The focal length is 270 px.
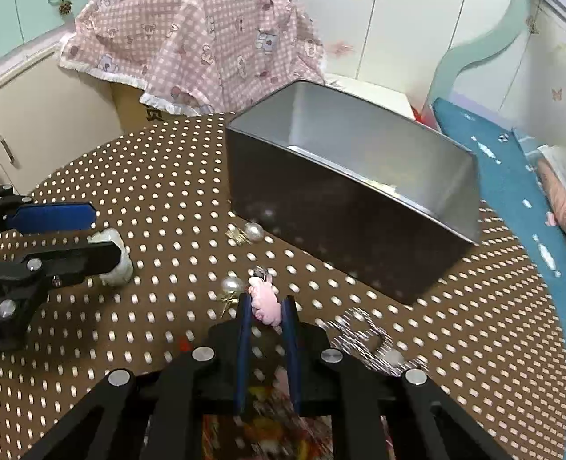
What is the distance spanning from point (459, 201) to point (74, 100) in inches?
39.48

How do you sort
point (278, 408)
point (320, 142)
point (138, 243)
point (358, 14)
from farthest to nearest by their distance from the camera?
point (358, 14) → point (320, 142) → point (138, 243) → point (278, 408)

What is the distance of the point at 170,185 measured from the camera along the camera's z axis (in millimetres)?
201

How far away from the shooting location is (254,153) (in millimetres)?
141

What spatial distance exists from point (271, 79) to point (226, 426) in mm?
1087

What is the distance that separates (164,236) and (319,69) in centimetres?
108.6

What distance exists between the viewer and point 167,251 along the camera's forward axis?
0.539 feet

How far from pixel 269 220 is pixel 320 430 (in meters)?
0.125

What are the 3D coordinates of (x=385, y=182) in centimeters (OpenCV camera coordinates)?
(8.5, -3.9, 21.4)

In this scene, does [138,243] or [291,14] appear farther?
[291,14]

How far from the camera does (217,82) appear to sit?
2.074 feet

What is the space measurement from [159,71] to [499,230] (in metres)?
0.731

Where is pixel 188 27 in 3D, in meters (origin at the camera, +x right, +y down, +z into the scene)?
(-0.218, -0.494, 0.504)

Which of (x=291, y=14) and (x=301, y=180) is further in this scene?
(x=291, y=14)

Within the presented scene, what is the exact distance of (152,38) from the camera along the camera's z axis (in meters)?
0.570

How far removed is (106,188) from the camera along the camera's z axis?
193mm

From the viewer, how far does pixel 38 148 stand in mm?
551

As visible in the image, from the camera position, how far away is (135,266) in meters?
0.155

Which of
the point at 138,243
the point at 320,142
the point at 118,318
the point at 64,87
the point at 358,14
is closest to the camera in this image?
the point at 118,318

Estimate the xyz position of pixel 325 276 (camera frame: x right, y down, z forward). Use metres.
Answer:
(0.026, 0.028, 0.165)

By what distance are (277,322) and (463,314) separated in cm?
12.9

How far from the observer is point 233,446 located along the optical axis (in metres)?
0.100

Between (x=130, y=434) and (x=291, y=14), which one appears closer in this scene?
(x=130, y=434)
